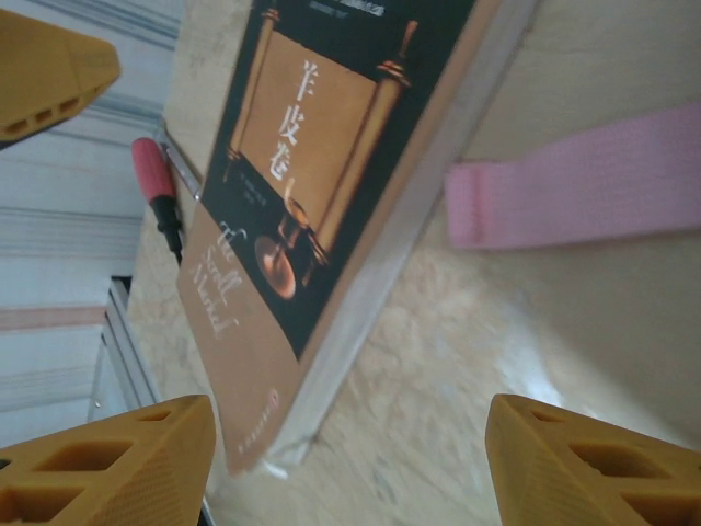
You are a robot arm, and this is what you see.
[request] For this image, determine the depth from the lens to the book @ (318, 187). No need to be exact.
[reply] 7 inches
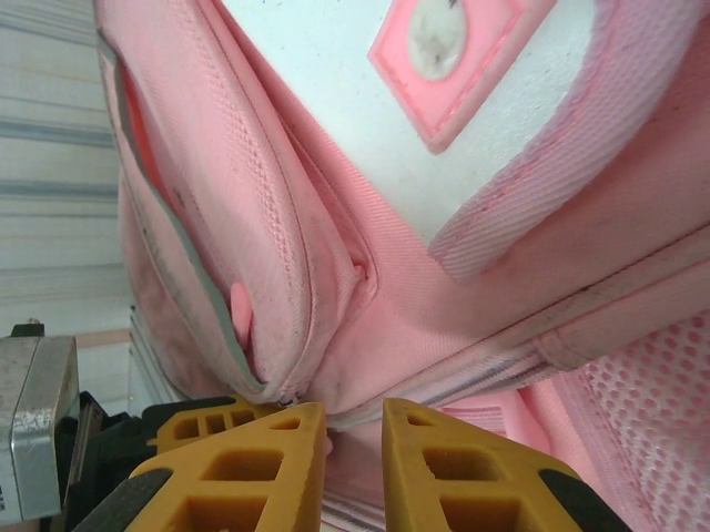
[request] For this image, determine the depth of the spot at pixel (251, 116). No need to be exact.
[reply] 5 inches
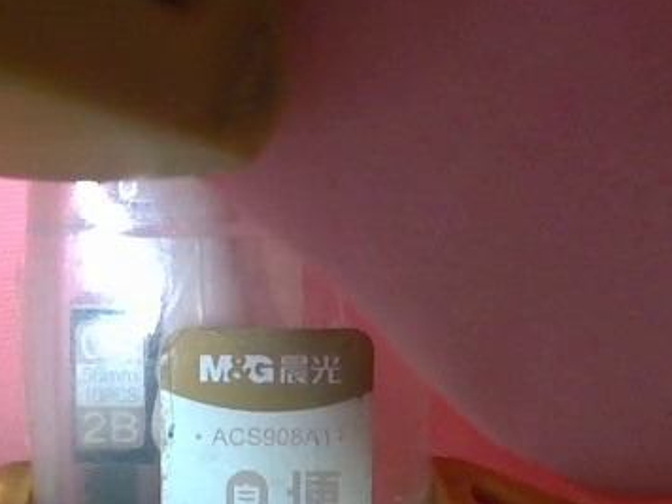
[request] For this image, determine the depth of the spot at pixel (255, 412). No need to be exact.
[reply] 3 inches
